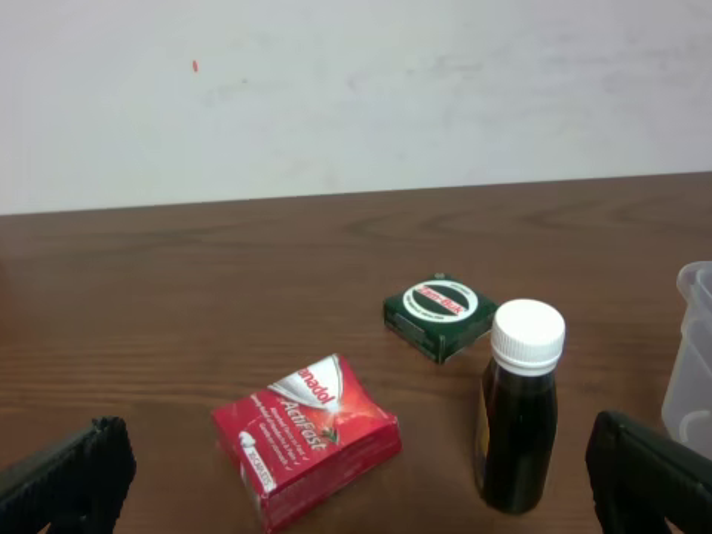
camera range to the white ribbed cap: 21 cm
depth at the small dark bottle: 22 cm
the small dark bottle lateral offset from jaws: right 8 cm
lateral correction for the white ribbed cap: right
the green box at x=438, y=313 left/right of gripper: right
distance camera to the green box at x=438, y=313: 36 cm
the red box at x=306, y=432 forward separation from fingertips along the approach axis: 13 cm
